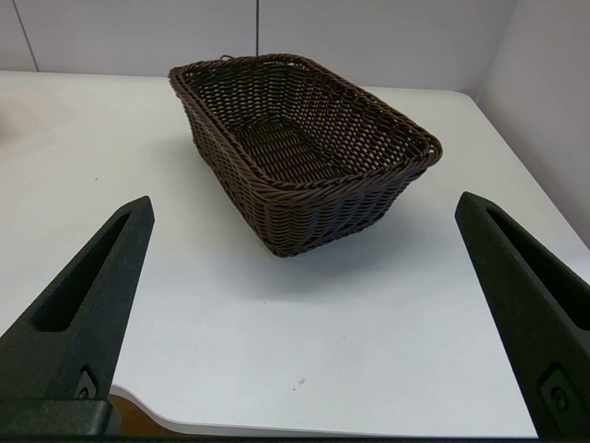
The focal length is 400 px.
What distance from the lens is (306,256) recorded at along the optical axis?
0.432 meters

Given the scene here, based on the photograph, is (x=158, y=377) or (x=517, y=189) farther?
(x=517, y=189)

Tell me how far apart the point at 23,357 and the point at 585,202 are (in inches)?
25.45

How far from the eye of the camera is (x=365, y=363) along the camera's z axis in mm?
346

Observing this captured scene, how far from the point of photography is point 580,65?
57.6cm

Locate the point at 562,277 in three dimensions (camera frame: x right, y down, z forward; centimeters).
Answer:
(6.4, 1.3, 10.1)

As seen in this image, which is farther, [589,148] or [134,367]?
[589,148]

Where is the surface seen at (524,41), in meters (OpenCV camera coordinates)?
(0.369, -0.290, 0.683)

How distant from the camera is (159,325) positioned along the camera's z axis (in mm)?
341

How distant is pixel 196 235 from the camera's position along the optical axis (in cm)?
43.2

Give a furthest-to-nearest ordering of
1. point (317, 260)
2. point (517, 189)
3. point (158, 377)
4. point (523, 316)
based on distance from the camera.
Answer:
point (517, 189) > point (317, 260) > point (158, 377) > point (523, 316)

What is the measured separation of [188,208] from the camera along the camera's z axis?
0.465 meters

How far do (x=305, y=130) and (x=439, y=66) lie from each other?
34.2 centimetres

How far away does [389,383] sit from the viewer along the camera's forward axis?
335 millimetres

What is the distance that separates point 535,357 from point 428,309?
321mm

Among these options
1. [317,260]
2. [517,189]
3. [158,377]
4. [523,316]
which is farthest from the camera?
[517,189]

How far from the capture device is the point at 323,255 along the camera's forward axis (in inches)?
17.13

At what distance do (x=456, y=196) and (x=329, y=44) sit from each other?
0.361 m

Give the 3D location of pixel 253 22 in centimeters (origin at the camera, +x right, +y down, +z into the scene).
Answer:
(-7.2, -34.8, 68.8)

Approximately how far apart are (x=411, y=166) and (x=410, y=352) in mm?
169

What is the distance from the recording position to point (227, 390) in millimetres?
307

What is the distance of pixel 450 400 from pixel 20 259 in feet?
1.403

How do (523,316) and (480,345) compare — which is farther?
(480,345)
